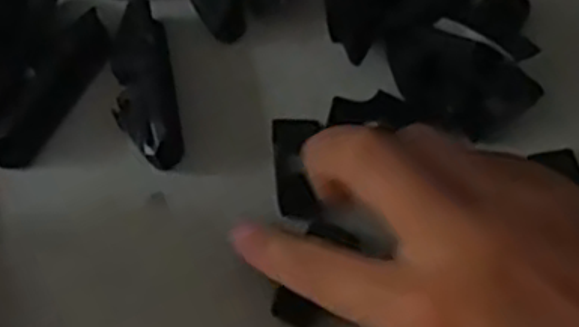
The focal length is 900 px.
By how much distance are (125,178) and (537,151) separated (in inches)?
6.33

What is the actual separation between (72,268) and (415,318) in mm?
134

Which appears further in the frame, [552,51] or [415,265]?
[552,51]

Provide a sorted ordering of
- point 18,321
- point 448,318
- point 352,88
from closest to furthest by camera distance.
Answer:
1. point 448,318
2. point 18,321
3. point 352,88

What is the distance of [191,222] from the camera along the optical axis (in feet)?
1.113

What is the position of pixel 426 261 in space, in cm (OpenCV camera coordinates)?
(3.7, 2.7, 26.1)

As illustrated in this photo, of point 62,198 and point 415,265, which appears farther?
point 62,198

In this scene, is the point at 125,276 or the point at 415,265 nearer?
the point at 415,265

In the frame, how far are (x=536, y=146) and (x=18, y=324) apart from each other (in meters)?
0.209

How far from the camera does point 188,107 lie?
358mm

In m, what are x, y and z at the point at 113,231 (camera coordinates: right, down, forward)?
(-0.066, 0.026, 0.335)

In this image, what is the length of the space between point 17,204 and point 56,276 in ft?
0.103

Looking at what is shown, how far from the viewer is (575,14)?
39.5cm

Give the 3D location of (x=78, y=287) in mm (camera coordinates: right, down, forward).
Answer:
(-77, 46, 327)

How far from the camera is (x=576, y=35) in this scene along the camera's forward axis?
39.0 cm

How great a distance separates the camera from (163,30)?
37.2cm

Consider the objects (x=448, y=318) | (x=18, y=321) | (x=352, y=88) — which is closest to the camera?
(x=448, y=318)

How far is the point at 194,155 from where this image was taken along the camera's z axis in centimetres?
34.7

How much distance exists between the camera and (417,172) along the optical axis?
0.266 metres

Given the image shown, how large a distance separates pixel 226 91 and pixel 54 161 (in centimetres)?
7.5

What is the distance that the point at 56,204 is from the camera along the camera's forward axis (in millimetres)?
334

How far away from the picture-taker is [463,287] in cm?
25.7
